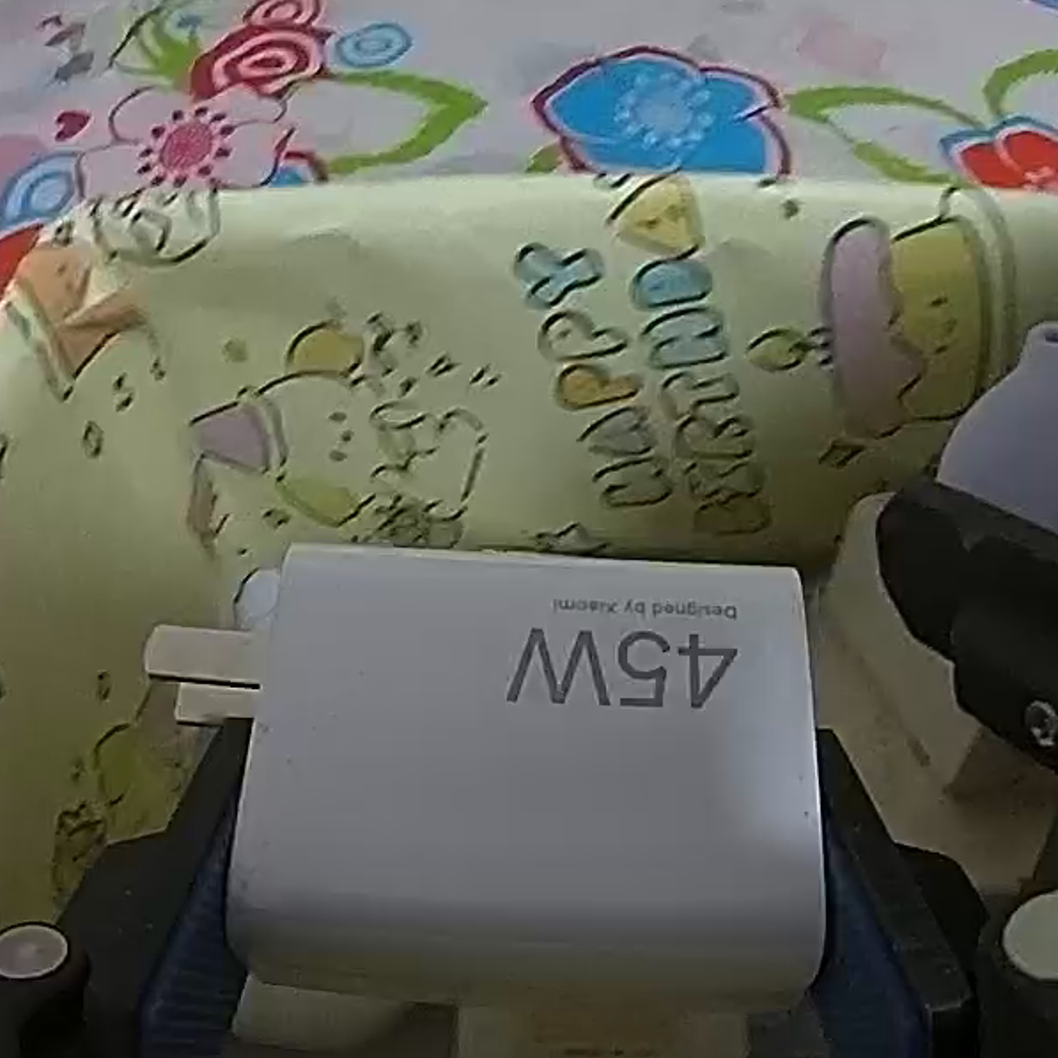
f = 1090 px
### How wide should I open the fingers to get around the white charger (inches)? Answer in a sentence.
The real width of the white charger is roughly 2.1 inches.

### I want to know how far the white charger is from the camera. Report lengths in inches. Answer in a sentence.
Seen from the camera, the white charger lies at a depth of 3.9 inches.

